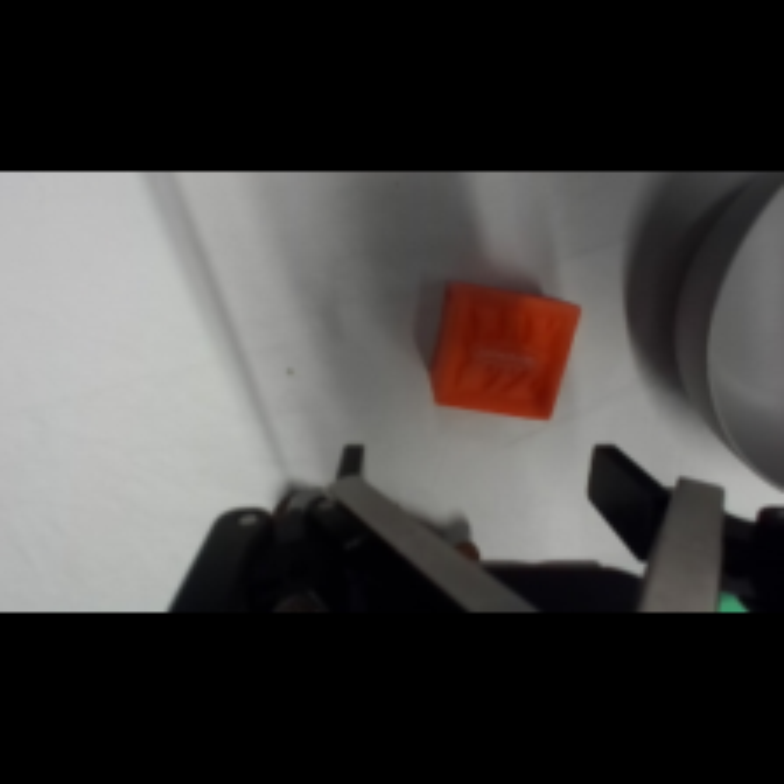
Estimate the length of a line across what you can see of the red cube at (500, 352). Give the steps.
Physical span ~ 5.4 cm
Edge pixels: (490, 410), (511, 293)
Span in the image = sqrt((511 - 490)**2 + (410 - 293)**2) = 119 px
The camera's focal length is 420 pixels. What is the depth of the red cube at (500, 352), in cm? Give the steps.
Depth = focal length * physical span / span in the image = 420 * 5.4 / 119 = 19.1 cm
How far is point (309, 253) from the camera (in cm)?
22.9
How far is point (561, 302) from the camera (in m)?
0.188
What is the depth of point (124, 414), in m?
0.258
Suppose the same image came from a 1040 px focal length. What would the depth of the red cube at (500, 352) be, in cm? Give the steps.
Depth = focal length * physical span / span in the image = 1040 * 5.4 / 119 = 47.2 cm
